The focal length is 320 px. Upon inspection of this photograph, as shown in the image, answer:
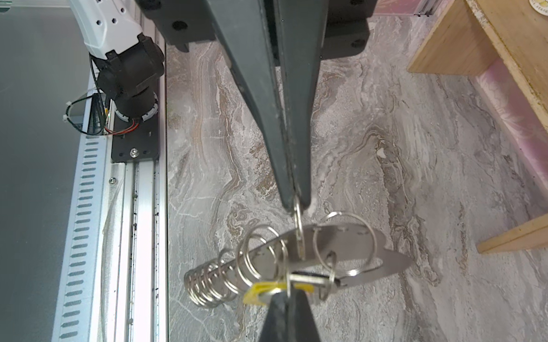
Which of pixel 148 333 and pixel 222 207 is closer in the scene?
pixel 148 333

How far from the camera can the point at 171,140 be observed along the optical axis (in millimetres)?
548

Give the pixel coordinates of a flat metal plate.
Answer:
(353, 243)

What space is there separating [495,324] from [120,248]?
22.16 inches

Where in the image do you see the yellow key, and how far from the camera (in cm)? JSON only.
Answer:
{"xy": [259, 290], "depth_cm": 11.1}

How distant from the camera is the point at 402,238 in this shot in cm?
53.5

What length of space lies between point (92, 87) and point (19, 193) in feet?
0.650

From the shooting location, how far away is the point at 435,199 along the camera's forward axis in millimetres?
576

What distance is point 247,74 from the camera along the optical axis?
0.107 metres

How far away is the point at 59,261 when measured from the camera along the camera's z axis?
1.480ft

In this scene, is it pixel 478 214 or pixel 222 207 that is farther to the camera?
pixel 478 214

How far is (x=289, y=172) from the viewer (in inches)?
4.41

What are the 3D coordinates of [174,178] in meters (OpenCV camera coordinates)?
(-0.158, 0.008, 0.522)

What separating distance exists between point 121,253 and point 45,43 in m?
0.419

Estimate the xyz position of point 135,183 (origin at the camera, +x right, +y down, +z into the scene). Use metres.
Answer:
(-0.214, 0.014, 0.510)

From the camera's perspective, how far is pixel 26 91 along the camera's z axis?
547 mm

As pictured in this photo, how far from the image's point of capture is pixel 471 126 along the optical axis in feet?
2.189

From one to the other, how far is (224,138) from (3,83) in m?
0.383

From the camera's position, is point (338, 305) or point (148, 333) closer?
point (148, 333)
